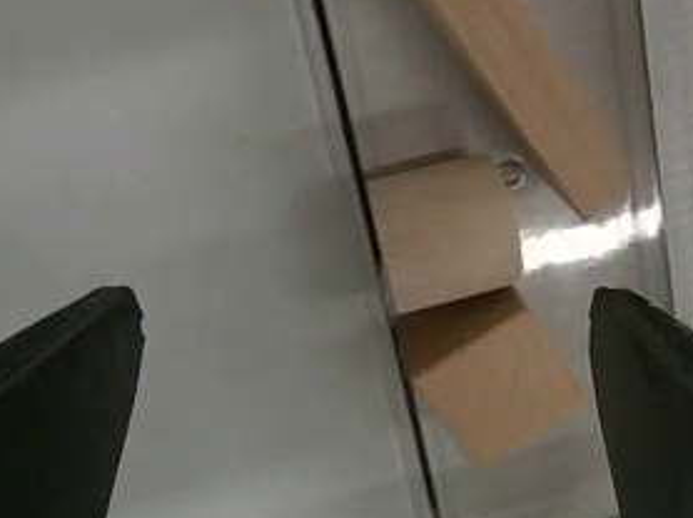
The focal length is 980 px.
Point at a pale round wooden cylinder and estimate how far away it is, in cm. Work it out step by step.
Pixel: (447, 227)
Opposite edges: (380, 247), (513, 214)
Size in the image = sqrt((513 - 380)^2 + (247 - 214)^2) = 137 px
Actual size: about 2.9 cm
Distance from the camera = focal length * actual size / size in the image = 980 * 2.9 / 137 = 20.7 cm
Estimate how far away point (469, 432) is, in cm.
21.4
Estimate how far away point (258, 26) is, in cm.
20.7
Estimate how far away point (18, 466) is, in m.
0.106
